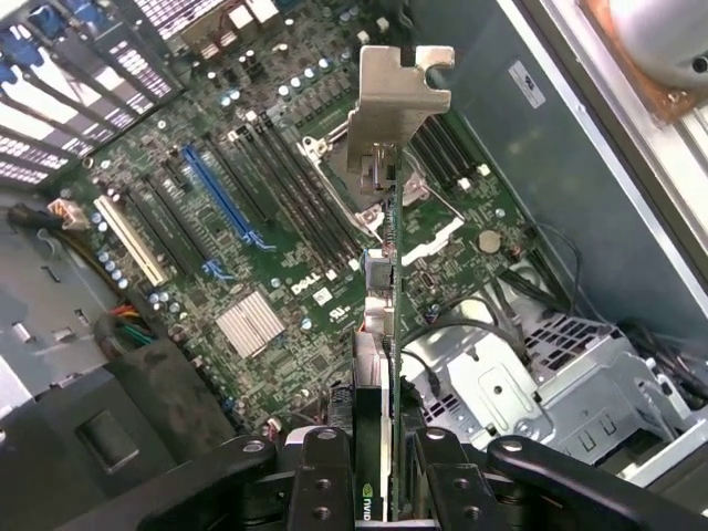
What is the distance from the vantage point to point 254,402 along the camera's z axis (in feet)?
1.236

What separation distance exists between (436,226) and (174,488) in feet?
1.068

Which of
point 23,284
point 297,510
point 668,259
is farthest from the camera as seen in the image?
point 23,284

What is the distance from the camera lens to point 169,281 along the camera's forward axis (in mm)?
369

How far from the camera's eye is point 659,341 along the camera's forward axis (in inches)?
12.01

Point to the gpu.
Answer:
(383,310)

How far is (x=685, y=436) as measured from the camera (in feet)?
0.787

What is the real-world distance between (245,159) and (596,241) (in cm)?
28.1

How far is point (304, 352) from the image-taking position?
377 mm

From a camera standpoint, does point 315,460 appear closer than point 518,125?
Yes

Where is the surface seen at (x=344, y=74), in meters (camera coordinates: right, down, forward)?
(-0.007, -0.168, 0.372)

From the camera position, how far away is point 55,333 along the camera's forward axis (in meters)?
0.275

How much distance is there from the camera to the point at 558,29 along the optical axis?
0.230m

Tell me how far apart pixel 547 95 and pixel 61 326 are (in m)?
0.337

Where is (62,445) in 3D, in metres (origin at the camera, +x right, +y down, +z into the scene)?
(-0.152, 0.091, 0.225)

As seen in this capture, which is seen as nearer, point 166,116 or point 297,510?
point 297,510

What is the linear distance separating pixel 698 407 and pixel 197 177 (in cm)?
39.3

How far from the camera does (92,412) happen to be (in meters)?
0.240
